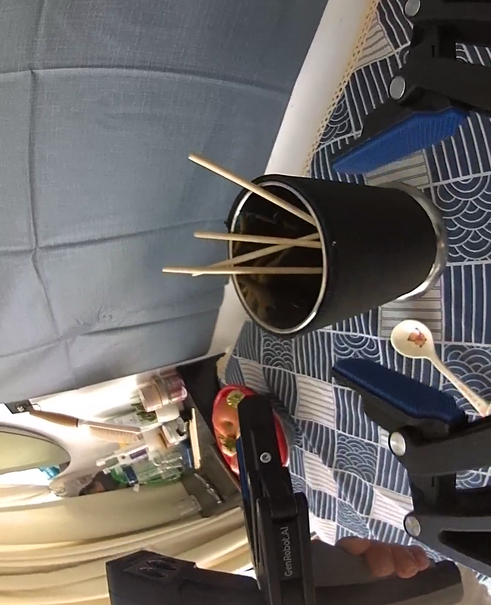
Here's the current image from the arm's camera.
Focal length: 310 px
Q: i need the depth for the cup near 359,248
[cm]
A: 17.0
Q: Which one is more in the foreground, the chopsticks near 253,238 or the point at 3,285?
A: chopsticks near 253,238
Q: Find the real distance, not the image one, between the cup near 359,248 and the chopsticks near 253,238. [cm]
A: 8.7
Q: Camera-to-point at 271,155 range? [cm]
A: 39.3
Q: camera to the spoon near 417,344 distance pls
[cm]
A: 27.8
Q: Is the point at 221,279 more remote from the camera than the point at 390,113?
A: Yes.
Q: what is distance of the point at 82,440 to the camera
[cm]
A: 76.7
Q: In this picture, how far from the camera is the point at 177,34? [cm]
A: 21.0
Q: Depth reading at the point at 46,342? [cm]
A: 43.2
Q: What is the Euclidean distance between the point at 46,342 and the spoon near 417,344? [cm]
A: 52.3
